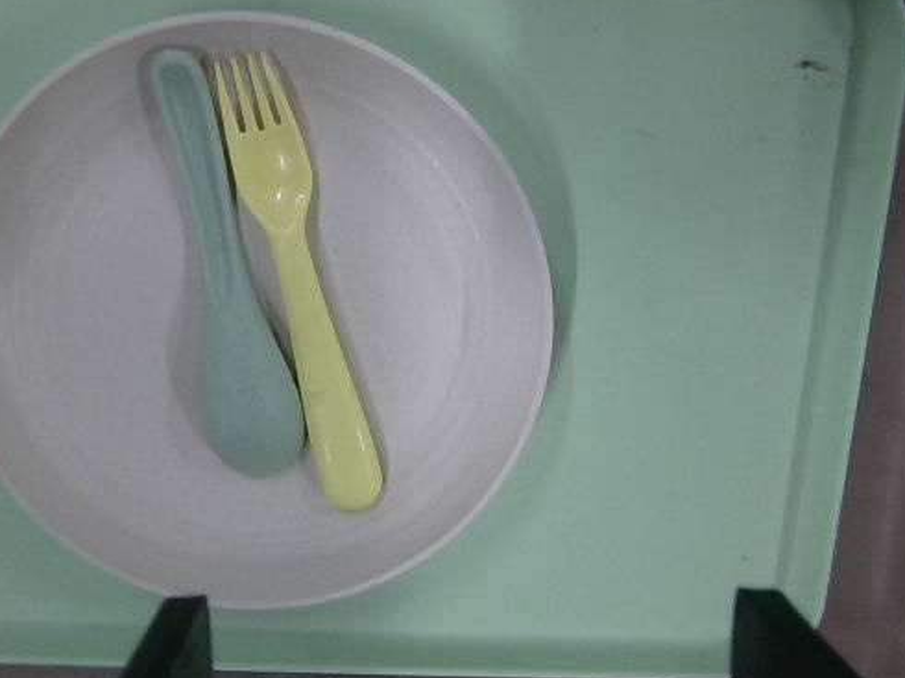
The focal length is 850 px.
<question>am i left of the fork near (265, 145)
True or false?</question>
<answer>false</answer>
<question>What's the straight-line gap from fingertip to the grey-green spoon near (248, 403)?</question>
<answer>157 mm</answer>
<question>How far is it, along the gripper's heading, from the fingertips to the fork near (265, 145)?</question>
<answer>132 mm</answer>
<question>To center the gripper's aim on the fork near (265, 145), which vertical direction in the camera picture?</question>
<answer>up</answer>
